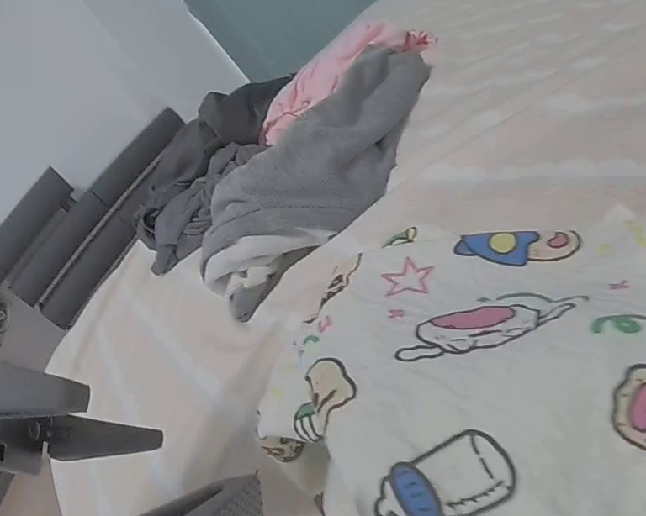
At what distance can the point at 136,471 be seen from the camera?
363 millimetres

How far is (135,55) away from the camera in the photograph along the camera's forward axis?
7.274ft

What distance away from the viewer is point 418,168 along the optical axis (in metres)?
0.376

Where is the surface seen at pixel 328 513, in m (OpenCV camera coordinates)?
(-0.003, 0.122, 0.195)

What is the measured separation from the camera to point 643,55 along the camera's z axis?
263mm

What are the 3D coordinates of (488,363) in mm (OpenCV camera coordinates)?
(49, 32, 123)

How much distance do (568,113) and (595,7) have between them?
0.231 m

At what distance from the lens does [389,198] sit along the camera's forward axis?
1.201 ft

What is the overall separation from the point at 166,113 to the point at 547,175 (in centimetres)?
241.5

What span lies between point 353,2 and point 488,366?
6.298 ft

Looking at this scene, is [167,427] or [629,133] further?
[167,427]

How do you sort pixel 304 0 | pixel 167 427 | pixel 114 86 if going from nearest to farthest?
1. pixel 167 427
2. pixel 304 0
3. pixel 114 86

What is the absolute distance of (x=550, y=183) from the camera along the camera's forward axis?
0.249 m

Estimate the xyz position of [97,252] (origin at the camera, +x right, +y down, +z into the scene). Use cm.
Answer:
(-110.1, -2.8, 211.2)

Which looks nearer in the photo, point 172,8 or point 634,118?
point 634,118

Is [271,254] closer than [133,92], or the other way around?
[271,254]

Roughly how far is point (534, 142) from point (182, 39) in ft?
8.160

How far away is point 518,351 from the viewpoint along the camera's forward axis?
120 mm

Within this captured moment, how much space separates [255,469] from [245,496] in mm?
192

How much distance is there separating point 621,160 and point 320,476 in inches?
10.02

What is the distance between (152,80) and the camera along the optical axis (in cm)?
228.8

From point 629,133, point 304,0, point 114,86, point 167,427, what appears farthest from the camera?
point 114,86

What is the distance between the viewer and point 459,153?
343 mm
